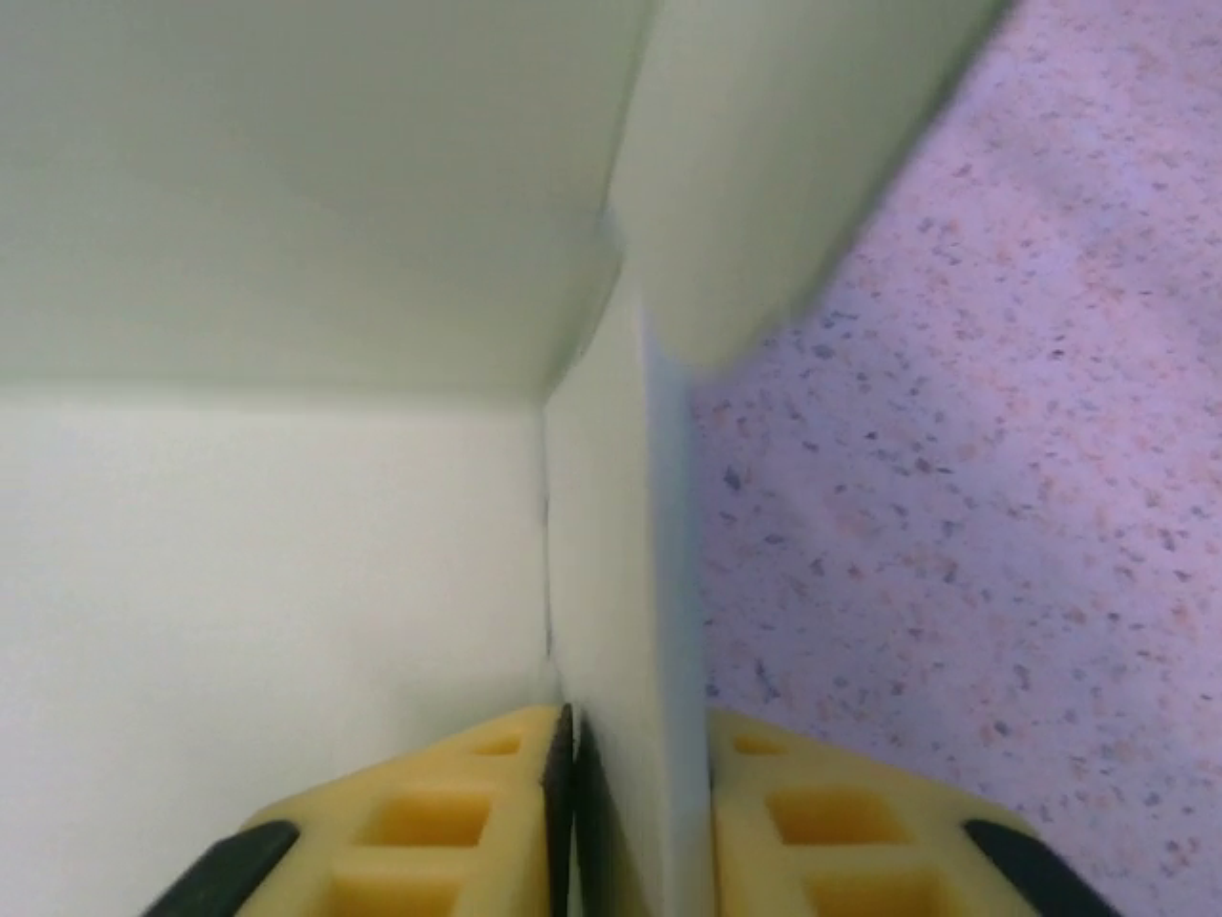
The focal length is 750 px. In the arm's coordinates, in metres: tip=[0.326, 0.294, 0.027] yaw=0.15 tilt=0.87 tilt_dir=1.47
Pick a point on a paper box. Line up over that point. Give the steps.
Paper box: at (631, 574)
Going straight down, the gripper lands at: (589, 746)
Offset right in the picture ≈ -0.007 m (as if seen from straight overhead; perspective puts the point's pixel right of the landing spot)
Offset up in the picture ≈ 0.015 m
Picture right, in the arm's axes = (cos(yaw), sin(yaw)) = (cos(0.15), sin(0.15)) = (0.989, 0.149)
Picture up, in the arm's axes = (-sin(yaw), cos(yaw)) = (-0.149, 0.989)
Move = offset right · picture right + offset up · picture up = -0.007 · (0.989, 0.149) + 0.015 · (-0.149, 0.989) = (-0.009, 0.014) m
New position = tip + move = (0.326, 0.294) + (-0.009, 0.014) = (0.317, 0.308) m
Length of the move = √((-0.009)² + 0.014²) = 0.017 m
Lined up already (within 0.02 m)? 0.017 < 0.02, so yes
